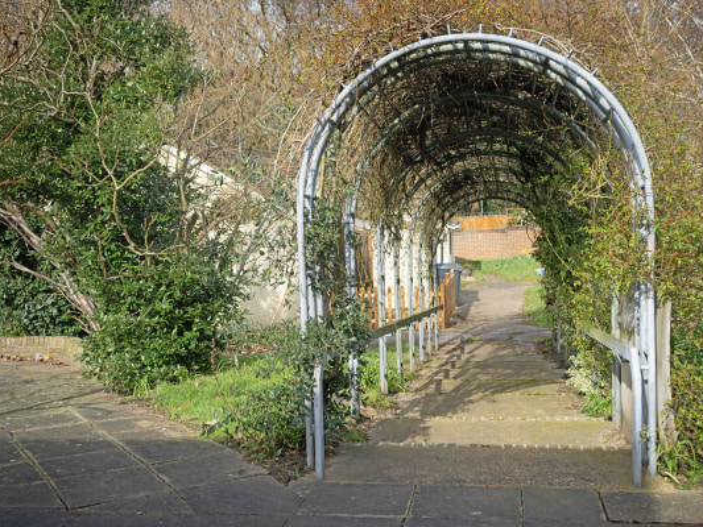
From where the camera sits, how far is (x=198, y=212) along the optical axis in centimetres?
1044

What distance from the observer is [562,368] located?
9362 mm

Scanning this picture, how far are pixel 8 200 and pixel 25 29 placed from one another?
2108 mm

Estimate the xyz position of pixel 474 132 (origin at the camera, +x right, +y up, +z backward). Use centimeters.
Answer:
(133, 143, -747)

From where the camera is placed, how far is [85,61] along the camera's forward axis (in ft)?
29.4

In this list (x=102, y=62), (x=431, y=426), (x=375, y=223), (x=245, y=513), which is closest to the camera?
(x=245, y=513)

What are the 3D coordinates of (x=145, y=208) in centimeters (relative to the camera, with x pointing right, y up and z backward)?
(-254, 68, -849)

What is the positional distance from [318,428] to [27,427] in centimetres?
312

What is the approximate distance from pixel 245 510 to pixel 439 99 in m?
4.04

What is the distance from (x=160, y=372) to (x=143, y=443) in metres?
2.35

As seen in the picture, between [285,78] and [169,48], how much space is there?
13.4ft

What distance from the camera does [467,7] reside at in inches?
193

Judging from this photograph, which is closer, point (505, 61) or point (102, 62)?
point (505, 61)

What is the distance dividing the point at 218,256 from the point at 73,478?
14.9 feet

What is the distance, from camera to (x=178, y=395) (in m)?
7.37

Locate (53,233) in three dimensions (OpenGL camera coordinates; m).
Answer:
(-3.84, 0.38, -8.83)

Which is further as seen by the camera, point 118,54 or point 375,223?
point 118,54

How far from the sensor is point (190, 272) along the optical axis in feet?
26.4

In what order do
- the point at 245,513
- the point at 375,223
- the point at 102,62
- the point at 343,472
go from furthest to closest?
the point at 102,62 > the point at 375,223 > the point at 343,472 > the point at 245,513

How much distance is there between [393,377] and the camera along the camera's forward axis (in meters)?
8.16

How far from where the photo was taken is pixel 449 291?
17.1m

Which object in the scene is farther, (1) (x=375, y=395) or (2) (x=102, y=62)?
(2) (x=102, y=62)

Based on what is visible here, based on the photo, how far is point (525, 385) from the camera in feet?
26.9
